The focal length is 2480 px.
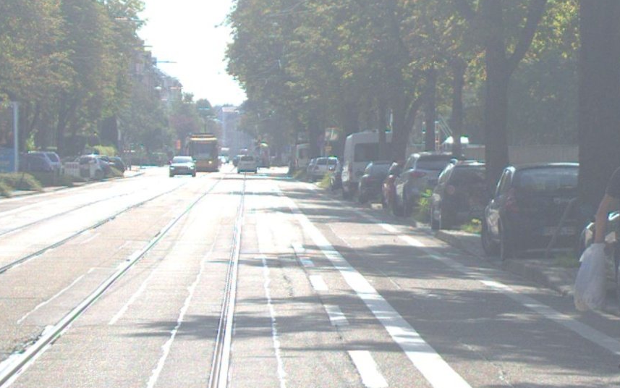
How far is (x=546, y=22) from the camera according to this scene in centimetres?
4728

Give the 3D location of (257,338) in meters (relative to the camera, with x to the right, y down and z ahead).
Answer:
(-0.44, 1.19, 20.48)

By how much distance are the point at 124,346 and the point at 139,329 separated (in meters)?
1.78

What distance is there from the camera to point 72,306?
24.2 meters

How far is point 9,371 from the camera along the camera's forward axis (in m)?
17.1

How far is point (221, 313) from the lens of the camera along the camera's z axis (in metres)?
23.3

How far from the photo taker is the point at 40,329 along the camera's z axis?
20921 millimetres

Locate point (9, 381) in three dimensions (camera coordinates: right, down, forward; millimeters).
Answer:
(-2010, 1243, 16600)

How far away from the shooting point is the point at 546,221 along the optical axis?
125ft

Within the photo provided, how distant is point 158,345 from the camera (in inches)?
767

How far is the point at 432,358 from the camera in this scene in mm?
18517

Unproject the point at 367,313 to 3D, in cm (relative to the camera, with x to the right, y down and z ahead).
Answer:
(54, 112, 2344)

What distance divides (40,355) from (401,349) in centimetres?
277

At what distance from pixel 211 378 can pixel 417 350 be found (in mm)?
2968

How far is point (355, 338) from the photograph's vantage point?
20.4 meters
